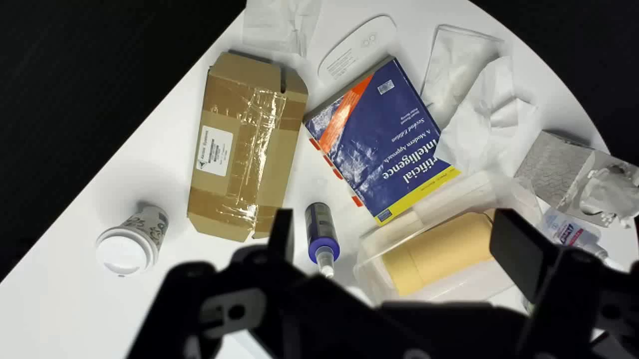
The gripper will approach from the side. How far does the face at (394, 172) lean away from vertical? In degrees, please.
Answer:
Roughly 88°.
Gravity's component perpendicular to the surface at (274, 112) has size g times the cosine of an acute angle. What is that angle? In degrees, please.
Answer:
Roughly 2°.
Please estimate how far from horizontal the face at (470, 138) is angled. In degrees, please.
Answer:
Roughly 7°.
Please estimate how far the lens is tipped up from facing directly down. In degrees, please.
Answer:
Roughly 21°.
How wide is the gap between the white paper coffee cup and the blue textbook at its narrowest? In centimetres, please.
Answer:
Roughly 29.4 centimetres.
